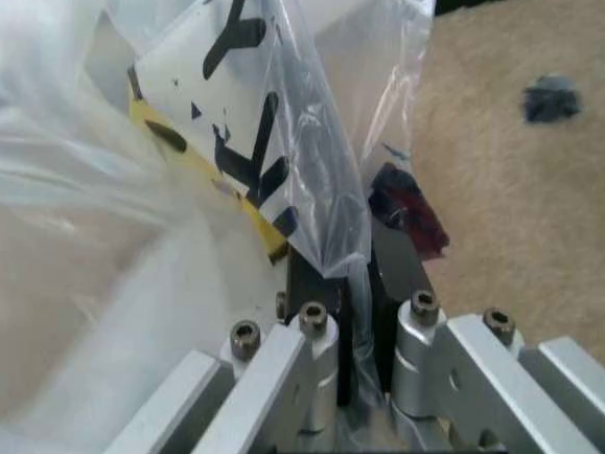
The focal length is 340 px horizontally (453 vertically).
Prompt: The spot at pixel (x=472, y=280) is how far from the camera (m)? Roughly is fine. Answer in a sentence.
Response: Along the camera's viewing axis, the spot at pixel (x=472, y=280) is 0.35 m out.

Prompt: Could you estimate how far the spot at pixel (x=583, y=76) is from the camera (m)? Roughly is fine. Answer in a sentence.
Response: The range from the camera to the spot at pixel (x=583, y=76) is 0.39 m.

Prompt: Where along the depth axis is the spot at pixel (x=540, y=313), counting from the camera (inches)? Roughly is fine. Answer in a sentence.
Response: The spot at pixel (x=540, y=313) sits 13 in from the camera.

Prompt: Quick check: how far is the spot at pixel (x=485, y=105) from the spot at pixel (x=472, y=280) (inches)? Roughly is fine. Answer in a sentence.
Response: Measured in 3D, the distance from the spot at pixel (x=485, y=105) to the spot at pixel (x=472, y=280) is 7 in.

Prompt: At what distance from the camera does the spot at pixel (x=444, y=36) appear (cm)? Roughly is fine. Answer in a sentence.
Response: The camera is separated from the spot at pixel (x=444, y=36) by 46 cm.

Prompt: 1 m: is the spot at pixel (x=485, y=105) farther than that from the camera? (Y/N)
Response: N

